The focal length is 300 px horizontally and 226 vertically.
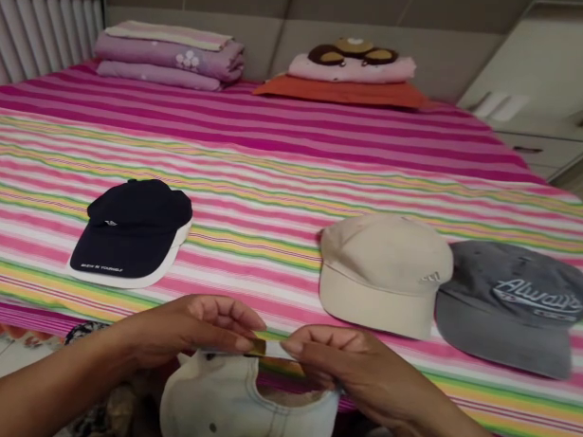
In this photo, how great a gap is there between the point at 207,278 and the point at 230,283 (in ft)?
0.120

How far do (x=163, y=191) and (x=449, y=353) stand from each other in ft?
1.658

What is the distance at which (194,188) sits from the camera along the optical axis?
2.137 ft

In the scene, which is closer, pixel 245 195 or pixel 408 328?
pixel 408 328

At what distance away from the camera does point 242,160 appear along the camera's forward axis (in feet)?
2.823

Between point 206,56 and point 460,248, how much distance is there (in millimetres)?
1484

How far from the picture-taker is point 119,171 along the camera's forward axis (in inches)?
25.91

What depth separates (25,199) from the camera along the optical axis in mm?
474

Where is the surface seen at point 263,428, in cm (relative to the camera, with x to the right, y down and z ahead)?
(-1.4, 19.9, 19.3)

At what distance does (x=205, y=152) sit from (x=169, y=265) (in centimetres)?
54.6

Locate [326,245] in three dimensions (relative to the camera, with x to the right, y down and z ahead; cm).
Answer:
(5.4, 6.2, 55.7)

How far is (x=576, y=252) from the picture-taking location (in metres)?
0.784

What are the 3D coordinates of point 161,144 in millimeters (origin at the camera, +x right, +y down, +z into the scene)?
(-368, -292, 848)

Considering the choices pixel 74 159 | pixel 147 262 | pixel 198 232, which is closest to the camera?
pixel 147 262

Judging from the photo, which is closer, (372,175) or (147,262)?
(147,262)

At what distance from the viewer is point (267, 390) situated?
1.237 ft

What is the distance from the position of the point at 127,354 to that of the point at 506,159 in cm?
137.3

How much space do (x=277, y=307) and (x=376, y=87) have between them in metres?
1.508

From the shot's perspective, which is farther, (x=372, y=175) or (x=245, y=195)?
(x=372, y=175)

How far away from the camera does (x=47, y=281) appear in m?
0.346

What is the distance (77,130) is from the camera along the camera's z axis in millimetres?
807

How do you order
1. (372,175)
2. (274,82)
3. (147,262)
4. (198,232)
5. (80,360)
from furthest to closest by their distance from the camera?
1. (274,82)
2. (372,175)
3. (198,232)
4. (147,262)
5. (80,360)

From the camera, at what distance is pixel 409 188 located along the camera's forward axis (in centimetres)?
89.2
